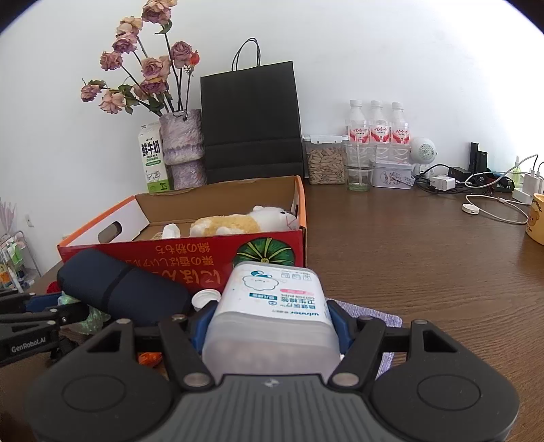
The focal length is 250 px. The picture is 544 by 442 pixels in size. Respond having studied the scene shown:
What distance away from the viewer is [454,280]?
23.5cm

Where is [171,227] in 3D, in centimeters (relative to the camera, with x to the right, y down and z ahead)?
(-12.4, -2.2, 29.4)

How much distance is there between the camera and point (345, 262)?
29.7 centimetres

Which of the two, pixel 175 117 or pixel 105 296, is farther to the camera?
pixel 175 117

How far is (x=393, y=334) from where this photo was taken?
86mm

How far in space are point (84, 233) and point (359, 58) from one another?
30.39 inches

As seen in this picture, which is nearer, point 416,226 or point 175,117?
point 416,226

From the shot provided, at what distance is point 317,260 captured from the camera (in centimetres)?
31.0

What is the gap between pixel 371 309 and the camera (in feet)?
0.71

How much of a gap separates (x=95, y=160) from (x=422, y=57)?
1218mm

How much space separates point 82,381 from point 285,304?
8.6cm

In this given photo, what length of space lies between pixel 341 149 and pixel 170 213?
0.42 meters

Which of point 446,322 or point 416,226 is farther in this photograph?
point 416,226

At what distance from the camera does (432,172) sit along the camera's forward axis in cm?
61.8

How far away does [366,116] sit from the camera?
23.51 inches

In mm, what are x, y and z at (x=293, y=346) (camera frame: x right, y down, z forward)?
(8, 38, 90)

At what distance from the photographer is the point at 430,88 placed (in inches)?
21.00

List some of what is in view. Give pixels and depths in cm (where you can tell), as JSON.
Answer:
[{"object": "lilac cloth", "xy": [380, 316]}, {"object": "white cotton-bud box", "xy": [272, 306], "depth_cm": 10.7}]
